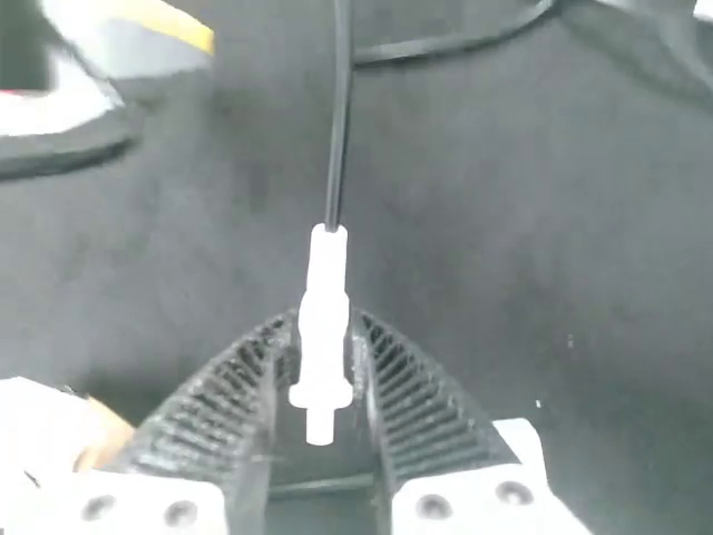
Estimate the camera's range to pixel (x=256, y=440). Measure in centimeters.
Estimated at 9.0 centimeters.
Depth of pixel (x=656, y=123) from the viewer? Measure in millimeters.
Roughly 213 millimeters.
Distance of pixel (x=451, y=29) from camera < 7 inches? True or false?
False
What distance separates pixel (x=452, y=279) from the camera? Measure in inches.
8.7 inches from the camera.
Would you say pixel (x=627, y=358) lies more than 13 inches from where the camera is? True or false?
False
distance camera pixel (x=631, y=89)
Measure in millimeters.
The camera is 214 millimeters from pixel (x=631, y=89).
